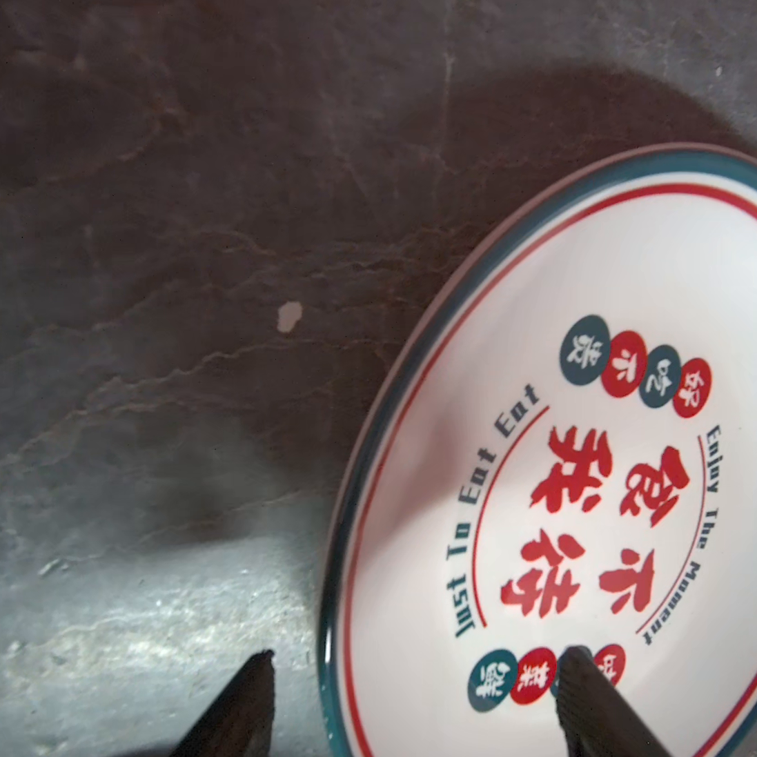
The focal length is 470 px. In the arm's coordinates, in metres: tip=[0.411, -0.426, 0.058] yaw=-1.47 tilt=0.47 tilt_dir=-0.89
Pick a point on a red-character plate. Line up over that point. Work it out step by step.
Red-character plate: pixel (598, 484)
Spot straight below the gripper: (379, 620)
Offset right in the picture ≈ 0.076 m
Offset up in the picture ≈ 0.017 m
Picture right, in the arm's axes = (cos(yaw), sin(yaw)) = (cos(-1.47), sin(-1.47)) = (0.101, -0.995)
Picture up, in the arm's axes = (-sin(yaw), cos(yaw)) = (0.995, 0.101)
Move = offset right × picture right + offset up × picture up = 0.076 × (0.101, -0.995) + 0.017 × (0.995, 0.101) = (0.025, -0.074) m
New position = tip + move = (0.411, -0.426) + (0.025, -0.074) = (0.436, -0.500) m
Length of the move = √(0.025² + (-0.074)²) = 0.078 m
Lined up to begin with (within 0.02 m)? 0.078 ≥ 0.02, so no
